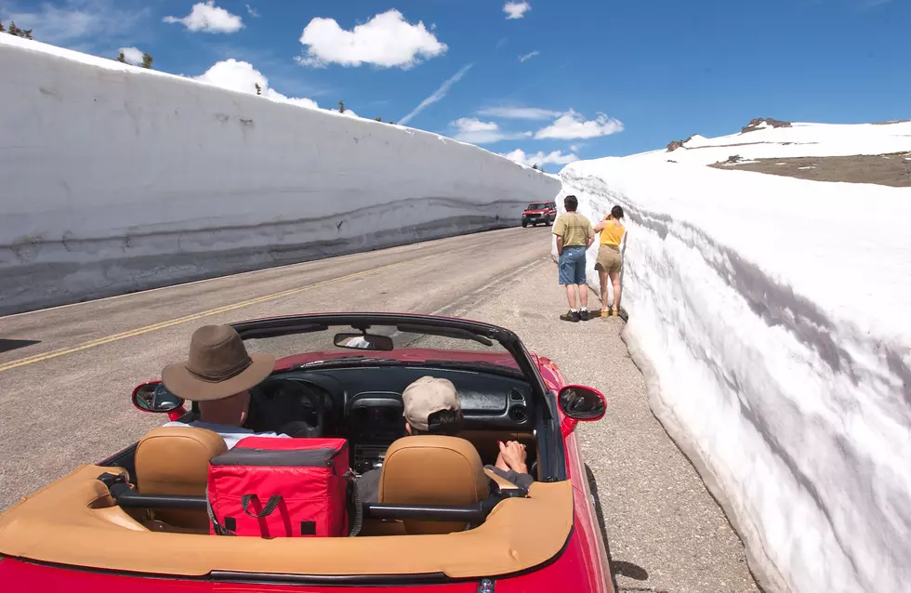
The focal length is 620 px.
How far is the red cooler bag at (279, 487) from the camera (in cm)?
163.1
